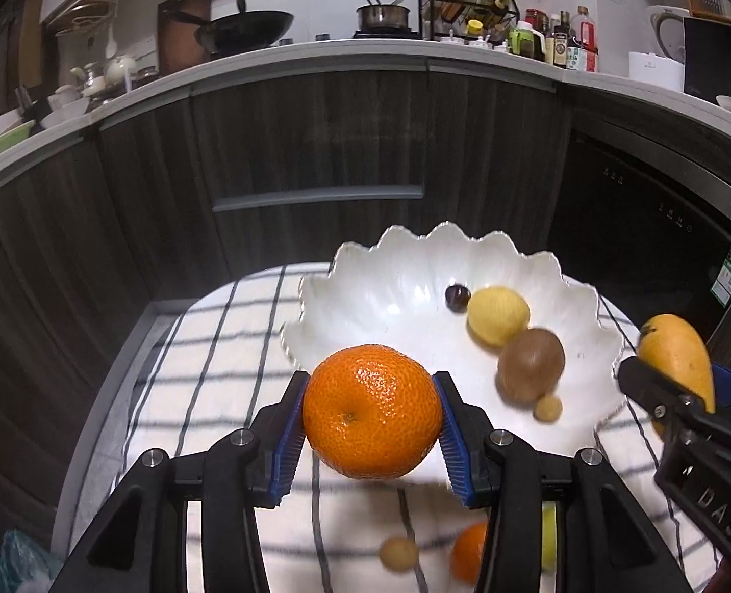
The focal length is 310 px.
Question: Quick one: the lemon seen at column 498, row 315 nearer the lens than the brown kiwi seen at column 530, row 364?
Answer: nope

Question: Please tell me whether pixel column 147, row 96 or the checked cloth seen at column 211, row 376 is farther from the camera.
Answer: pixel column 147, row 96

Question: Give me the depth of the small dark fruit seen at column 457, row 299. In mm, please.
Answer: 315 mm

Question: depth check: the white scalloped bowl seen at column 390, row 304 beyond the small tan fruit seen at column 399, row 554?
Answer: yep

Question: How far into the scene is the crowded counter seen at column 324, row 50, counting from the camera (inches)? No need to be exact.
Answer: 21 in

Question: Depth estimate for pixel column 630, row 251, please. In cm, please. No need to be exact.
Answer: 49 cm

